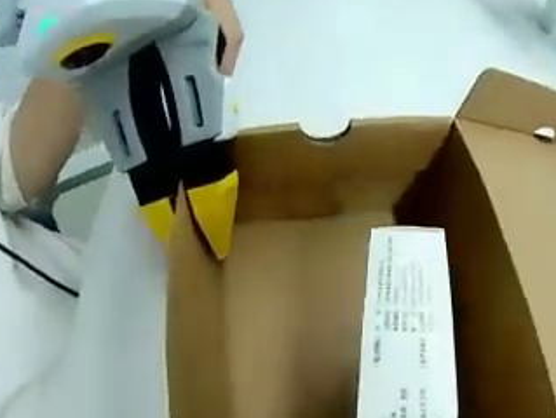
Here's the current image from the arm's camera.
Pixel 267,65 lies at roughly 41.3 cm from the camera.
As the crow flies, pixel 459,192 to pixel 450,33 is 38.5 cm.
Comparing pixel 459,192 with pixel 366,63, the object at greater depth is pixel 366,63.
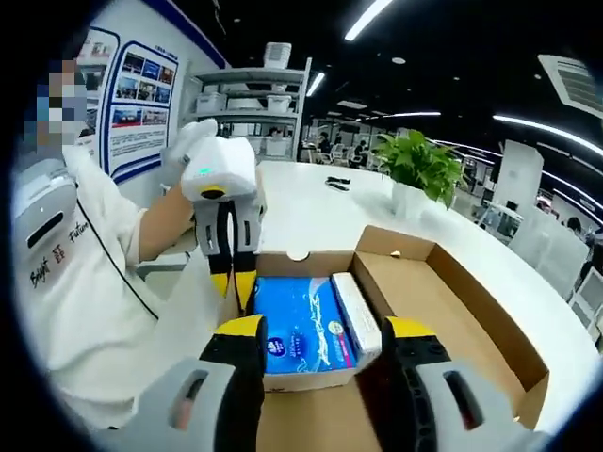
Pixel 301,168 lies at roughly 142.8 cm from the camera.
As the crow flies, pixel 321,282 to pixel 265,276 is 7.3 cm.
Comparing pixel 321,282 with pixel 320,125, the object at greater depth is pixel 320,125.
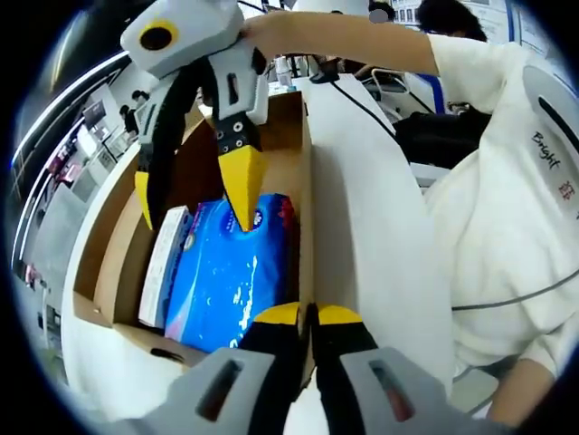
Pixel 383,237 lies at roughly 18.7 cm from the camera.
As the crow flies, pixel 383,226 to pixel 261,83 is 17.6 cm.
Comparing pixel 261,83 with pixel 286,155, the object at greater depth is pixel 286,155.
